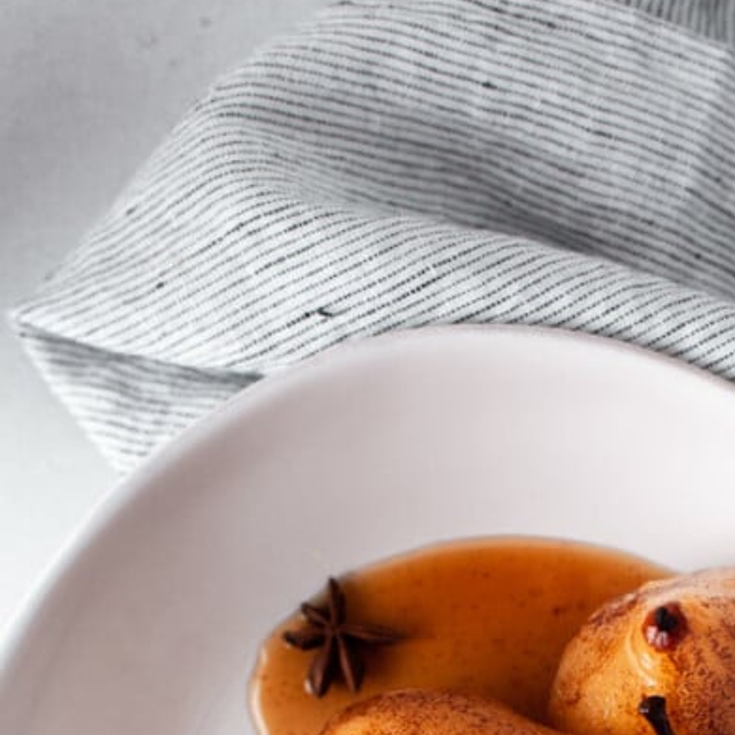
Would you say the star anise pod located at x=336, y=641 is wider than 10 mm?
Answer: Yes
